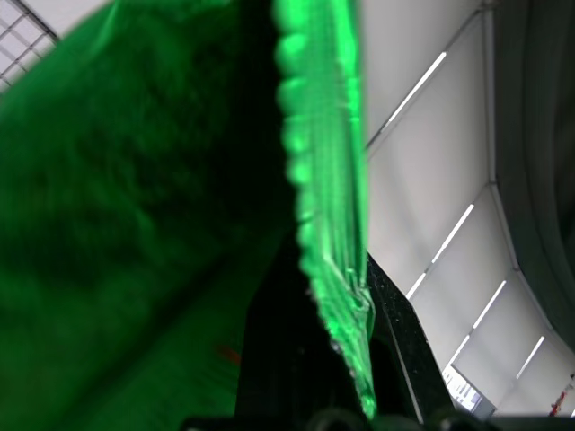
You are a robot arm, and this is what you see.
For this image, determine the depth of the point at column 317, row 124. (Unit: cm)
6 cm
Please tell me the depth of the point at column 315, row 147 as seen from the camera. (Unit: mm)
62 mm
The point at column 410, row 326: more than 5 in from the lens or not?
no
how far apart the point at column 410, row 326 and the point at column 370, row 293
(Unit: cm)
1 cm
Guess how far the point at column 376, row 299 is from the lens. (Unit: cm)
7 cm
